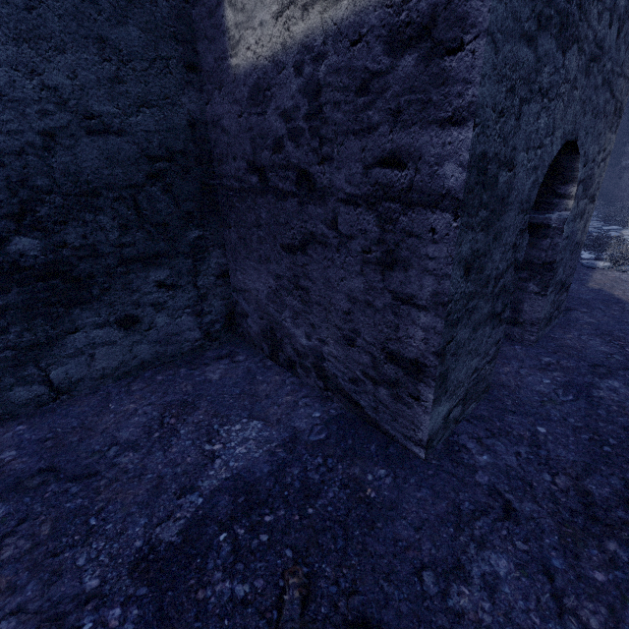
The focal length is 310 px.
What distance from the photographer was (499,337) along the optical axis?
250 cm

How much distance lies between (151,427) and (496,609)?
2.37 metres

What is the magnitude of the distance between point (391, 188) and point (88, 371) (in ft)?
9.77

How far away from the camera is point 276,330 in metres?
3.07

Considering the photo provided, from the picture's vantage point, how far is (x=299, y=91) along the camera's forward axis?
6.57ft

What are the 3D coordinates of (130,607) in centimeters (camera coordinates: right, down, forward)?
(-82, 131, 141)

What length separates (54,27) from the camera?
7.04 feet

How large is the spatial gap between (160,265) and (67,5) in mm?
1873

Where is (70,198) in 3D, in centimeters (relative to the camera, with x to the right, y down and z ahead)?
(-190, -90, 244)

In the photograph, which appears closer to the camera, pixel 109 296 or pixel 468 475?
pixel 468 475

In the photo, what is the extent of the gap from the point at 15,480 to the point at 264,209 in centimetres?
255

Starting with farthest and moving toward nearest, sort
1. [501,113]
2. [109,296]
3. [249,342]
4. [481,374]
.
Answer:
[249,342] > [109,296] > [481,374] > [501,113]

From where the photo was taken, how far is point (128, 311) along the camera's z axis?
2.93m

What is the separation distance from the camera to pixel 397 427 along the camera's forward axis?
220 centimetres

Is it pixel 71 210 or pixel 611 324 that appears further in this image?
pixel 611 324

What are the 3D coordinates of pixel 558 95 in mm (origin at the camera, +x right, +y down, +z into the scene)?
(1482, -1327, 1908)

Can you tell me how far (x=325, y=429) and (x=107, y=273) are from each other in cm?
228

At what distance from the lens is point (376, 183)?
1.77 m

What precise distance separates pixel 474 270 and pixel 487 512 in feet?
4.48

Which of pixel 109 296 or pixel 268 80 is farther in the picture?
pixel 109 296

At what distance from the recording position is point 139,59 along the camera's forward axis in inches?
97.7

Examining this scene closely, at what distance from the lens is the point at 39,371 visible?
2617mm

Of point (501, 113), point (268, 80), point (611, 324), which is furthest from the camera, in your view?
point (611, 324)
